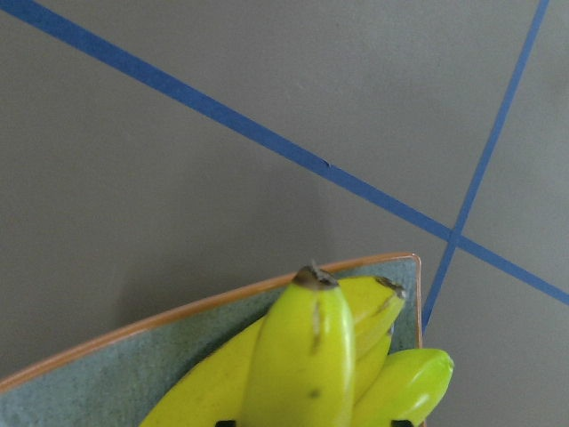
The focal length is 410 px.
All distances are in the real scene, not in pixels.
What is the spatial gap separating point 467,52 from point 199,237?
0.782 ft

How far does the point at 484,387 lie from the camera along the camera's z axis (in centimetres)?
37.6

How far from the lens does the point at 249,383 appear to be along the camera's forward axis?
152 mm

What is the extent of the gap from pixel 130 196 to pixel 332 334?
13.2 cm

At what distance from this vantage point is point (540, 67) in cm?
34.6

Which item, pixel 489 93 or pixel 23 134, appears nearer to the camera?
pixel 23 134

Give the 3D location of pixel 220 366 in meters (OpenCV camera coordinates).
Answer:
(-0.027, 0.062, 0.170)

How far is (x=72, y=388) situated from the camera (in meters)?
0.16

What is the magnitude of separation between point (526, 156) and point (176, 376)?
33.2cm

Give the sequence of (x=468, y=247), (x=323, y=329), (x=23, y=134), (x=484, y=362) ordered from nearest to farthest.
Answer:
(x=323, y=329)
(x=23, y=134)
(x=468, y=247)
(x=484, y=362)

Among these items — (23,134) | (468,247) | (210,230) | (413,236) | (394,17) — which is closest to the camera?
(23,134)

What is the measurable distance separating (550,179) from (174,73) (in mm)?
343

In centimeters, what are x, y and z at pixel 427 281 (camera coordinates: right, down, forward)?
(11.1, 5.2, 32.2)

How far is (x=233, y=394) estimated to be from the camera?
6.33 inches

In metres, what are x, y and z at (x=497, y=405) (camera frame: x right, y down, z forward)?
(0.201, 0.180, 0.389)

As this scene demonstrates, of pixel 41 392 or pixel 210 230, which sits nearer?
pixel 41 392

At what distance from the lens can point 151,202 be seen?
0.719 feet

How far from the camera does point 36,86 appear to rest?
0.19 metres

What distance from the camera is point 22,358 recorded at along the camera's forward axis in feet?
0.66

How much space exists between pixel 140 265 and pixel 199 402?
0.09 meters

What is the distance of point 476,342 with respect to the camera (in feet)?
1.19

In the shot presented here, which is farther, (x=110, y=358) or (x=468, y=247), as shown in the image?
(x=468, y=247)

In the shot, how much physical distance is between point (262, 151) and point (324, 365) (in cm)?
14.0
